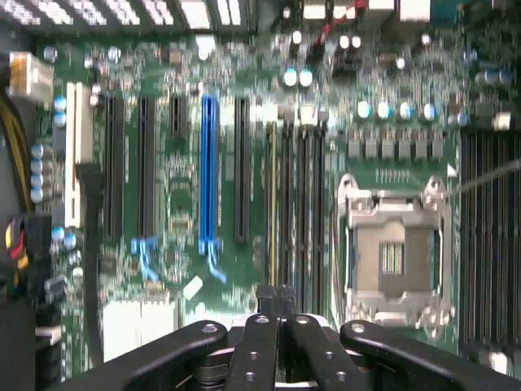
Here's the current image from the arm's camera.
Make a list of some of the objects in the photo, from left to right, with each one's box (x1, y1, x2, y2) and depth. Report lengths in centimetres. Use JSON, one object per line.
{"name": "silver cylindrical capacitor", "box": [30, 159, 52, 174], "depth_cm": 20.0}
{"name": "silver cylindrical capacitor", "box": [30, 188, 53, 204], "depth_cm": 19.9}
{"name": "silver cylindrical capacitor", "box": [31, 143, 53, 159], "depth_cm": 19.9}
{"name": "green motherboard", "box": [39, 29, 469, 378], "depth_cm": 20.5}
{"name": "silver cylindrical capacitor", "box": [63, 231, 83, 251], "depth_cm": 19.9}
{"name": "white plastic connector", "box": [64, 83, 94, 227], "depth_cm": 19.3}
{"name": "black cable", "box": [76, 164, 103, 367], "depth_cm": 18.7}
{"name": "black memory slot", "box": [103, 97, 125, 240], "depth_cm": 20.1}
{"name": "black expansion slot", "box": [137, 98, 155, 238], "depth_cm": 20.1}
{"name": "black expansion slot", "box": [169, 95, 189, 139], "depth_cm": 19.8}
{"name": "blue expansion slot", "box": [199, 94, 218, 255], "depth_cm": 19.8}
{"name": "black expansion slot", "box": [234, 98, 251, 243], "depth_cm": 20.2}
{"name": "black memory slot", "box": [264, 122, 275, 283], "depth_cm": 19.7}
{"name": "black expansion slot", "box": [278, 122, 294, 286], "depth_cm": 20.2}
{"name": "black memory slot", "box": [295, 126, 311, 313], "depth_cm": 20.1}
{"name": "black memory slot", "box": [311, 122, 327, 314], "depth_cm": 20.2}
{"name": "black memory slot", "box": [459, 131, 521, 351], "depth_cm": 20.0}
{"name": "silver cylindrical capacitor", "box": [475, 70, 499, 86], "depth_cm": 19.7}

